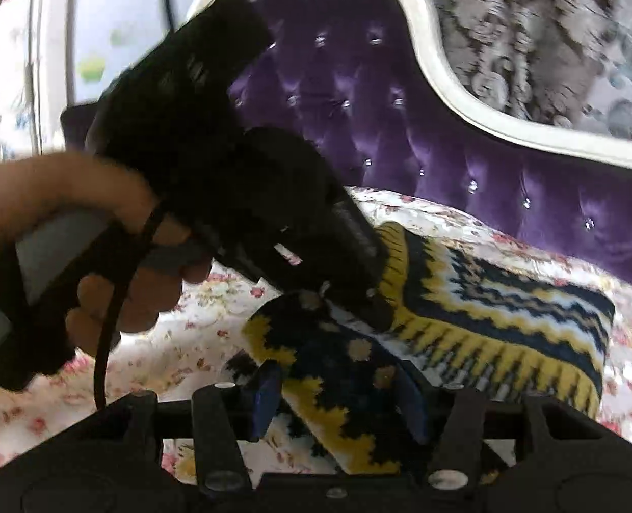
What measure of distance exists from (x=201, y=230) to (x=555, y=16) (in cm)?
57.5

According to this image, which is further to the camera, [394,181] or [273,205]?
[394,181]

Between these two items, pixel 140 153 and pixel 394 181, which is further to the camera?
pixel 394 181

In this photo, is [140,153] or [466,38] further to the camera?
[466,38]

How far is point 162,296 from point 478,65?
578 millimetres

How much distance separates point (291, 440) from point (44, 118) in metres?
0.797

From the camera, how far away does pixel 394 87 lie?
1.909ft

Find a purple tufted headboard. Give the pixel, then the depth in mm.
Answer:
[434,126], 561 mm

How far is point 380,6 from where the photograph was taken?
55.7 centimetres

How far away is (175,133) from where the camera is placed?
0.124 m

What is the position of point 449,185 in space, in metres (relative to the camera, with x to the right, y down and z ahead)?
(0.205, -0.113, 0.557)

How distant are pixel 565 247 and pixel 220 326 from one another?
1.458ft

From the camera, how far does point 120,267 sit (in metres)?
0.129

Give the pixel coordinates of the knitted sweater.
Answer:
(511, 320)

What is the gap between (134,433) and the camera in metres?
0.067

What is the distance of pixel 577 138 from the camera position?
1.390ft

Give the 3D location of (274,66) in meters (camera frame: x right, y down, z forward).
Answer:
(-0.079, -0.346, 0.631)

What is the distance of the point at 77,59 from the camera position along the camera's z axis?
0.601m

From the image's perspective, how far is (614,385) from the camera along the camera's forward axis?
21.4 cm
